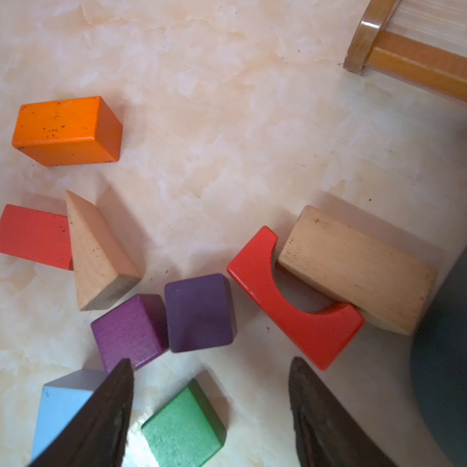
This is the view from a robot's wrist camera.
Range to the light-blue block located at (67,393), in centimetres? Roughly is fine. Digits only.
12
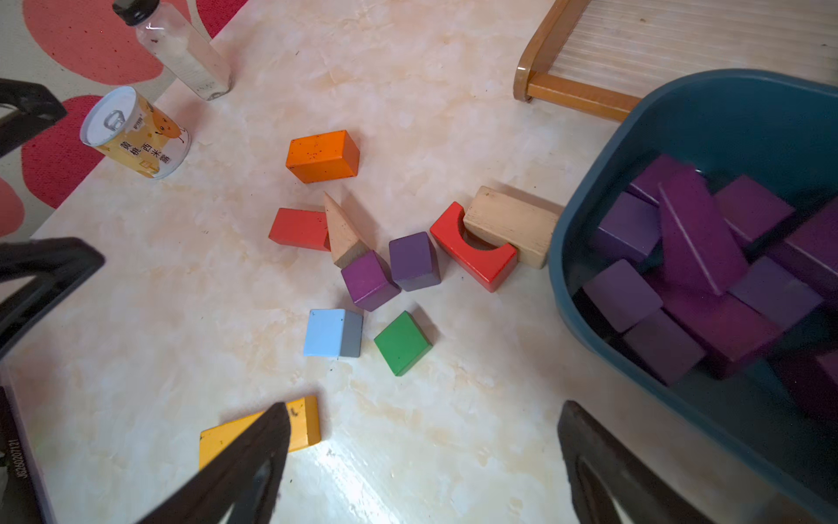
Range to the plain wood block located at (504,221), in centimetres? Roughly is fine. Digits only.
20
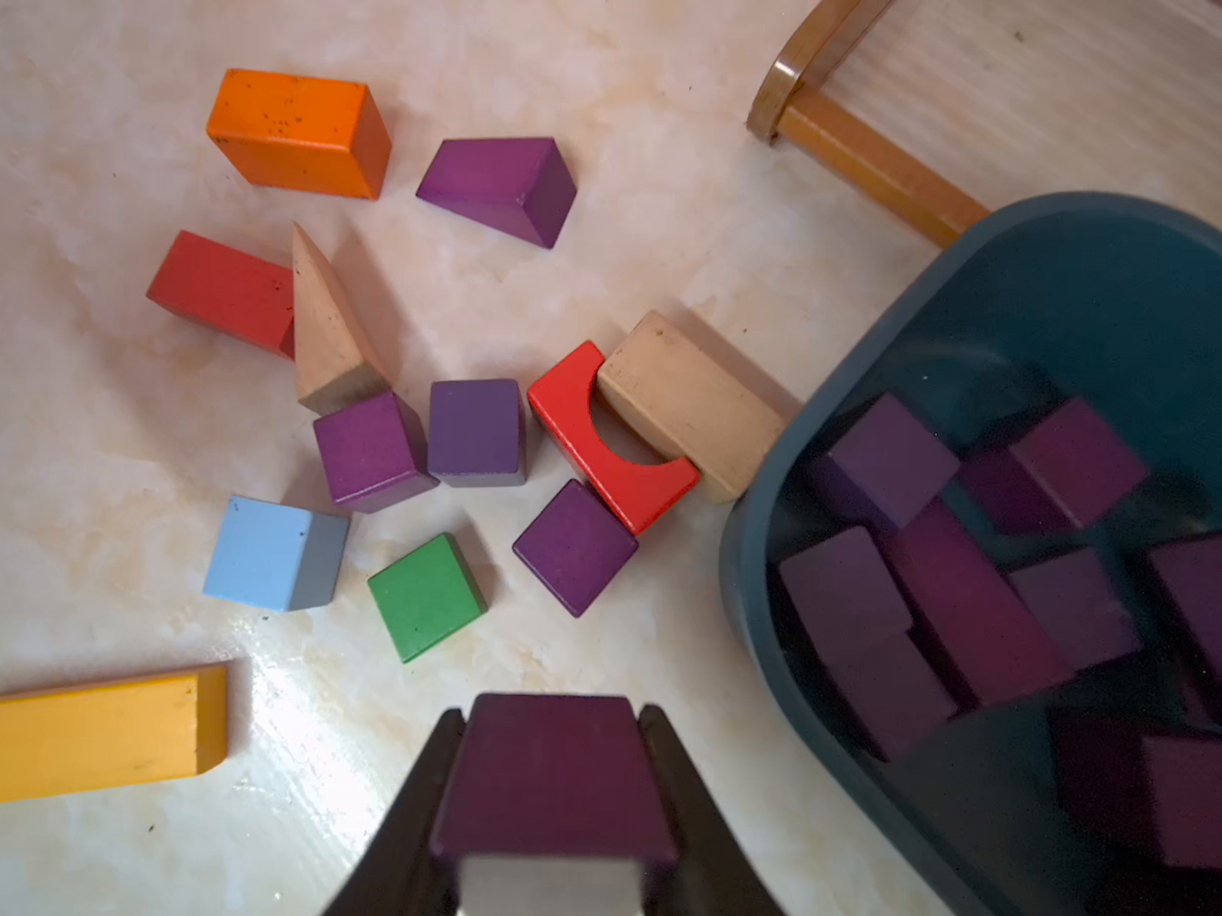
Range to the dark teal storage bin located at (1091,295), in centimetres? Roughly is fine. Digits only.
16
